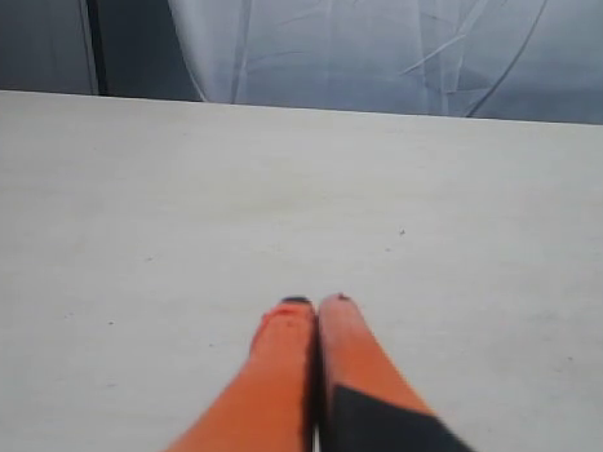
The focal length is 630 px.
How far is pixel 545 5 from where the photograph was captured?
69.6 cm

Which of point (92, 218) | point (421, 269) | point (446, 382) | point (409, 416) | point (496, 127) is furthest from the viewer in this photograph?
point (496, 127)

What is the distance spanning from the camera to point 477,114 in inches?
30.39

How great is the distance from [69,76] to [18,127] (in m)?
0.470

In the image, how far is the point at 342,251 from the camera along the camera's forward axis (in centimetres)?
46.4

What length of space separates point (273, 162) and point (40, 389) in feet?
0.954

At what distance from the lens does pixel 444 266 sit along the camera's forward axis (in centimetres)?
45.3

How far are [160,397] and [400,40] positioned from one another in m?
0.521

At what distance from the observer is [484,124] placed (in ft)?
2.197

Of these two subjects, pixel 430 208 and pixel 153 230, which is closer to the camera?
pixel 153 230

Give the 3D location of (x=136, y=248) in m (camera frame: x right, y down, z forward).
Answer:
(-0.117, 0.016, 0.456)

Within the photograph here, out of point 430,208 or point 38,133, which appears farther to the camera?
point 38,133

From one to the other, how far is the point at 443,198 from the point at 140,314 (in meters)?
0.268

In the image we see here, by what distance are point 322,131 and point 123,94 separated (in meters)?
0.544

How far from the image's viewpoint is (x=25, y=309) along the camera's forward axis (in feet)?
1.310

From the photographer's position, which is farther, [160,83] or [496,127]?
[160,83]

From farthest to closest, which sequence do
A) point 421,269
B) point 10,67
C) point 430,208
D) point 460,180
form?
1. point 10,67
2. point 460,180
3. point 430,208
4. point 421,269

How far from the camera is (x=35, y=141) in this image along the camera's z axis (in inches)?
23.11

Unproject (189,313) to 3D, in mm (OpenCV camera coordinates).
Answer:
(-70, 54, 402)

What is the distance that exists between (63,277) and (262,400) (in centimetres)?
37.6

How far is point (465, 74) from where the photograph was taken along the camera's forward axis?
744 mm

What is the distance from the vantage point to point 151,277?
43.1 cm

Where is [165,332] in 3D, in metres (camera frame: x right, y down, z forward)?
(-0.081, 0.063, 0.387)
